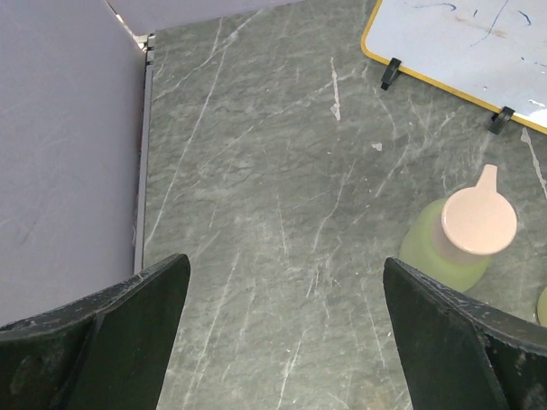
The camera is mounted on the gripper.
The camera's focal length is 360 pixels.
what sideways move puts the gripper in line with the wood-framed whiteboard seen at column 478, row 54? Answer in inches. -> 8.7 in to the right.
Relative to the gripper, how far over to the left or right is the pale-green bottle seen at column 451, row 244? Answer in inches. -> 4.3 in to the right.
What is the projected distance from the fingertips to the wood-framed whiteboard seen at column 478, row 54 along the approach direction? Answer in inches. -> 13.3 in.
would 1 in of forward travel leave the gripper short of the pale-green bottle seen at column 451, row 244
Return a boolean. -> True
